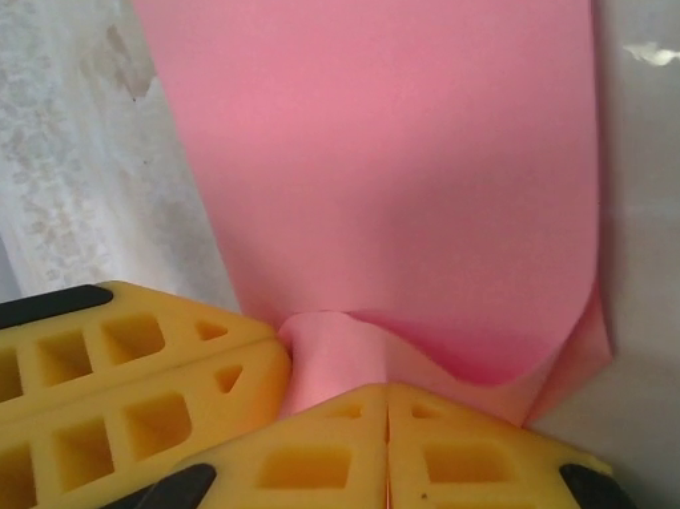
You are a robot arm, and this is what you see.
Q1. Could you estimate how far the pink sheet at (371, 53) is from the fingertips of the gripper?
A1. approximately 6 cm

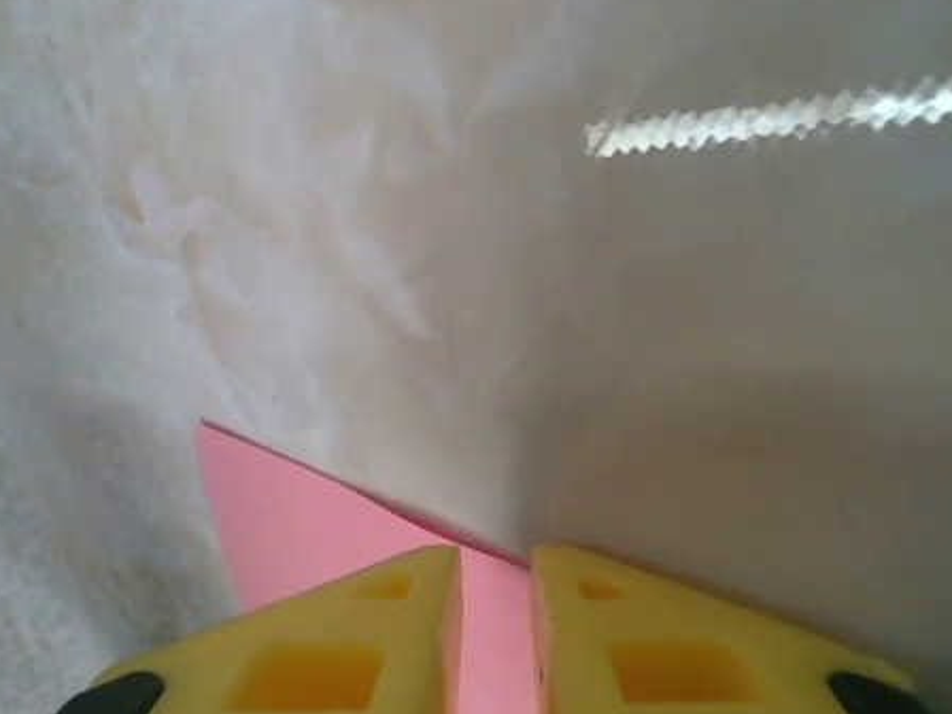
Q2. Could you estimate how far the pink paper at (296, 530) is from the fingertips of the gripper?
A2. approximately 5 cm

